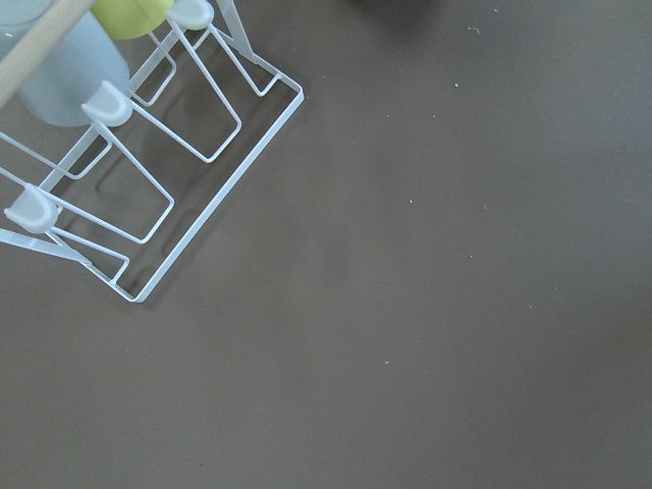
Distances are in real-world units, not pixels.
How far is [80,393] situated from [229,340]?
12.8 centimetres

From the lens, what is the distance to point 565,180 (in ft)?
1.28

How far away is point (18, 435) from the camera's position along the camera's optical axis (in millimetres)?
380

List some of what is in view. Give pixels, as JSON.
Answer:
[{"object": "wire rack", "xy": [133, 173]}]

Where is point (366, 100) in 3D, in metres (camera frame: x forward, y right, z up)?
(0.411, 0.034, 0.127)

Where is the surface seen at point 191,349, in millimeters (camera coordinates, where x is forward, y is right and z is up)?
(384, -110, -83)

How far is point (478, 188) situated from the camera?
0.39m

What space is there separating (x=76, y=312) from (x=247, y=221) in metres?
0.16

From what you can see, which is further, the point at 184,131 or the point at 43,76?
the point at 184,131

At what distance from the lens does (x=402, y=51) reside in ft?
1.37

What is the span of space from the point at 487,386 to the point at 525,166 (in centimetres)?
18.2

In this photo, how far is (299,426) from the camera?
37.0 centimetres

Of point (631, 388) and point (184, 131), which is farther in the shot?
point (184, 131)

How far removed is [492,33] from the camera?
1.360ft

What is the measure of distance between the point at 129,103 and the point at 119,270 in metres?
0.18

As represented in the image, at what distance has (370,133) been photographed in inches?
15.97

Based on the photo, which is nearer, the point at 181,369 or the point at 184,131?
the point at 181,369

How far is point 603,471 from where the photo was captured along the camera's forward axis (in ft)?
1.16
